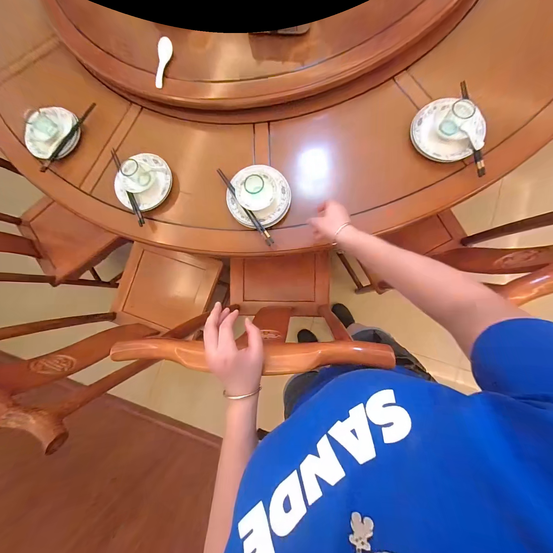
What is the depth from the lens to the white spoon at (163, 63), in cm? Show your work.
Edges: (164, 36), (161, 89)
True span across the line of sight ≈ 14.4 cm
Span in the image = sqrt((164 - 161)^2 + (89 - 36)^2) = 53 px
Focal length ≈ 240 px
Distance = focal length * true span / span in the image = 240 * 14.4 / 53 = 65.2 cm
